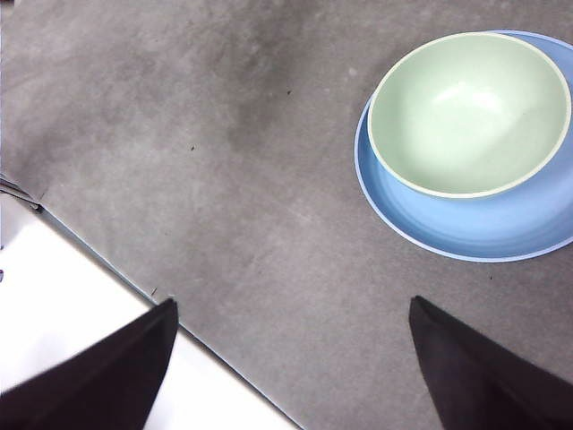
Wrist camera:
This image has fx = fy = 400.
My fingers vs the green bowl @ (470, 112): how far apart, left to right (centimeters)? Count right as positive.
15.6
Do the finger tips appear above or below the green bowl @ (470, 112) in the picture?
below
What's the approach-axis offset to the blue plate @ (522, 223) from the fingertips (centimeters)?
18.2
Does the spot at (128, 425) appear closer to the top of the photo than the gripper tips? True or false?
false
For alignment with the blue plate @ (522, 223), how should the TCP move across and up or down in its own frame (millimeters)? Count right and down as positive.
174, 47
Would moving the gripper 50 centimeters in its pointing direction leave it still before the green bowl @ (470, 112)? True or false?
false
